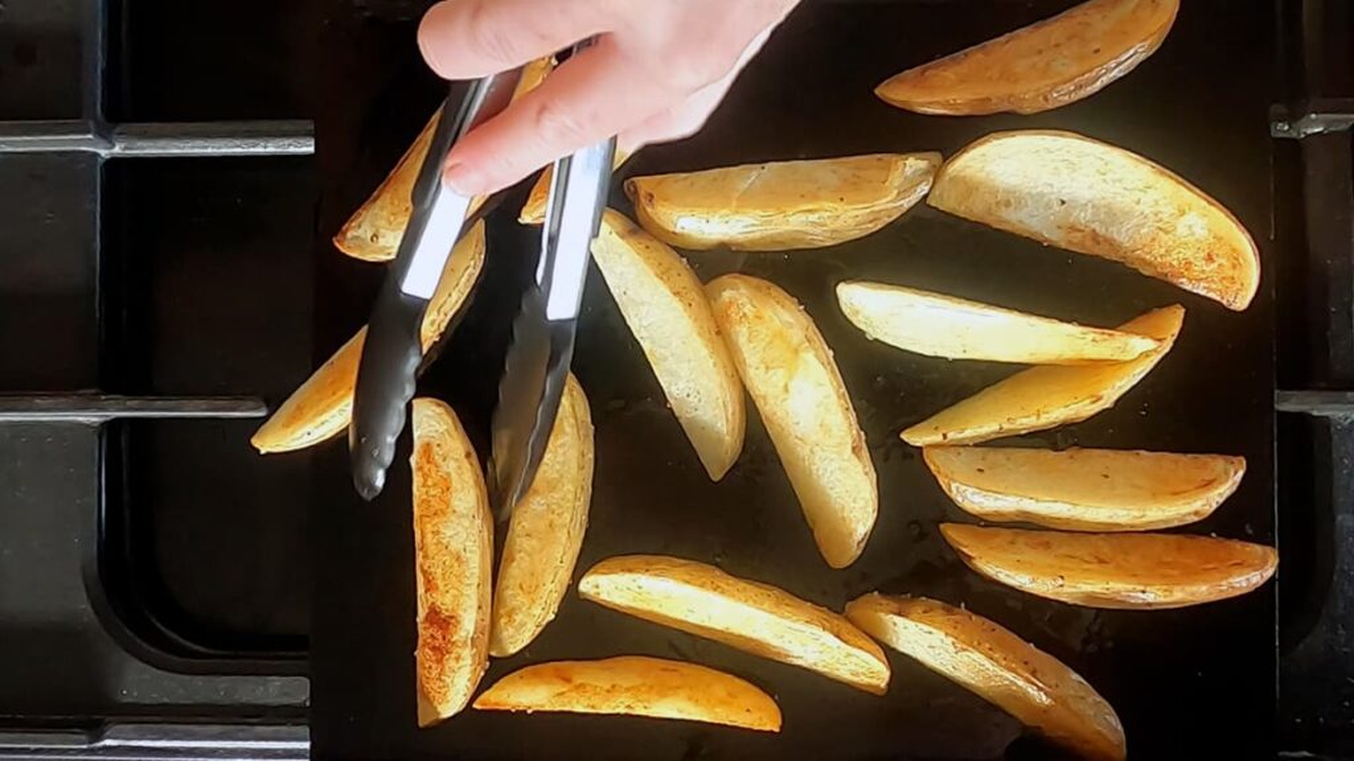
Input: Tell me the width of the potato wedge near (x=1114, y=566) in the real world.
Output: A gripper closing on the potato wedge near (x=1114, y=566) needs an opening of about 2.1cm.
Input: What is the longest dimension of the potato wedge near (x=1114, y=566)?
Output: Measured along its longest side, the potato wedge near (x=1114, y=566) is about 9.3cm.
